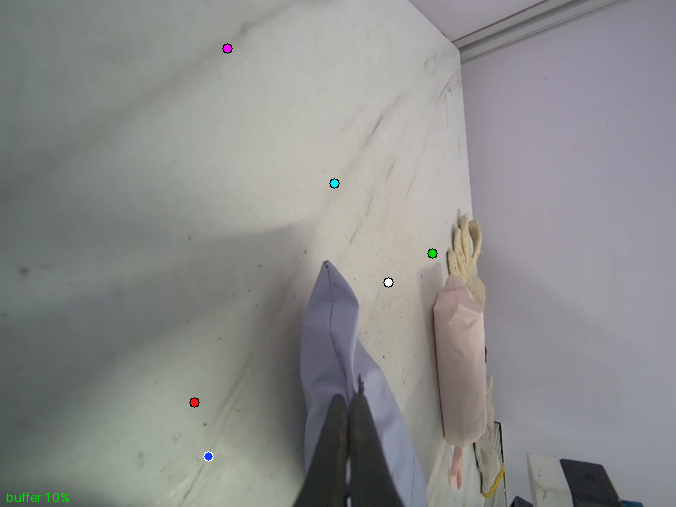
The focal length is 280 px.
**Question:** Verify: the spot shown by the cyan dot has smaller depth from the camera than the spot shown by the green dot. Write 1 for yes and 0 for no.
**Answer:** 1

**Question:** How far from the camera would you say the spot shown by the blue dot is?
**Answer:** About 11.4 centimetres.

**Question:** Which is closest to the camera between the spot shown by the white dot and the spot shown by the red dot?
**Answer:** The spot shown by the red dot.

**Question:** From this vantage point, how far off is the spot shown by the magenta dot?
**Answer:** About 12.2 centimetres.

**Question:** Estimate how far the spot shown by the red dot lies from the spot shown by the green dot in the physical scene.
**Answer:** About 26.7 centimetres.

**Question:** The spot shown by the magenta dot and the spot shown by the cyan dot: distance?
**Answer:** About 8.3 centimetres.

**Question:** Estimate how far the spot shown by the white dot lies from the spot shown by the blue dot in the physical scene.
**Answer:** About 15.9 centimetres.

